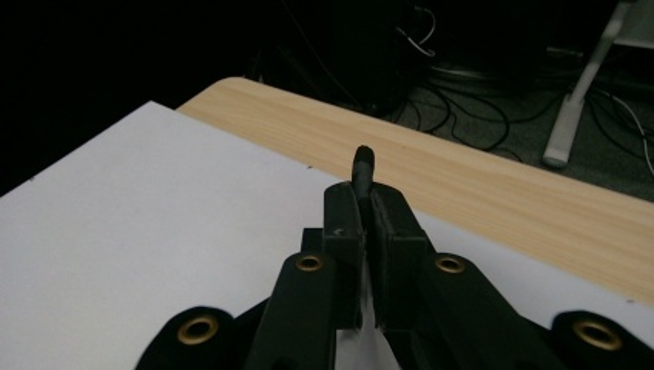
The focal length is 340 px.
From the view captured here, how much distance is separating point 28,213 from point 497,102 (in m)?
1.450

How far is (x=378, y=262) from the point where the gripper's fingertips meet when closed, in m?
0.033

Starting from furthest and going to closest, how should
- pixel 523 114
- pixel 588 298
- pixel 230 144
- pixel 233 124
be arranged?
pixel 523 114 → pixel 233 124 → pixel 230 144 → pixel 588 298

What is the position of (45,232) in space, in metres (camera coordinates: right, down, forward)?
(-0.202, 0.033, 0.239)

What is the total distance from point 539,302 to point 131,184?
0.285m

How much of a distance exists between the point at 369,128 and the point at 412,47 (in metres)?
1.091

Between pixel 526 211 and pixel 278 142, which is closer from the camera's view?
pixel 526 211

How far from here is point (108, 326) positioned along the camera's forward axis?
18.6cm

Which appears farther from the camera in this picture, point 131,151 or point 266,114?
point 266,114

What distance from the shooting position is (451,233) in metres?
0.204

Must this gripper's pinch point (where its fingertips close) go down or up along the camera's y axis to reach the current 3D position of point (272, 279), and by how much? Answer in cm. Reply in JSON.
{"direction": "down", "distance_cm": 4.6}

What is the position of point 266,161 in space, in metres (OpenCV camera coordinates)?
(-0.047, -0.020, 0.265)

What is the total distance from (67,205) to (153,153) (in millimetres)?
74

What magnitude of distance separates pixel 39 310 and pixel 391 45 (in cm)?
114.5

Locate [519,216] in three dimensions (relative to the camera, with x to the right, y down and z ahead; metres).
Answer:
(0.134, 0.021, 0.231)

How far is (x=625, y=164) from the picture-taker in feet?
3.481

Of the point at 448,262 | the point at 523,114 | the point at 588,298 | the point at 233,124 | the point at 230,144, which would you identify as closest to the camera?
the point at 448,262

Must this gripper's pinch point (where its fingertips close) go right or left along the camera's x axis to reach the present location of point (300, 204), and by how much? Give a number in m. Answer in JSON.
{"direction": "left", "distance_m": 0.027}

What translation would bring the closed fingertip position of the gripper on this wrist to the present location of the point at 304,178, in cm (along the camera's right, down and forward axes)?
(-2.5, -1.4, 13.6)

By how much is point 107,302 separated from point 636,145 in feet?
4.877

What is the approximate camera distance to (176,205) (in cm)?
24.2

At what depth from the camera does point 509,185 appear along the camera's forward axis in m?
0.250

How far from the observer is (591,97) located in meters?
1.279

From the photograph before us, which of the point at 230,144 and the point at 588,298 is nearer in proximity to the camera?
the point at 588,298

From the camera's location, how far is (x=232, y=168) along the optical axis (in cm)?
26.2

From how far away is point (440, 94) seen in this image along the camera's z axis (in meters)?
1.389

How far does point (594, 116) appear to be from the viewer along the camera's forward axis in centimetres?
121.7
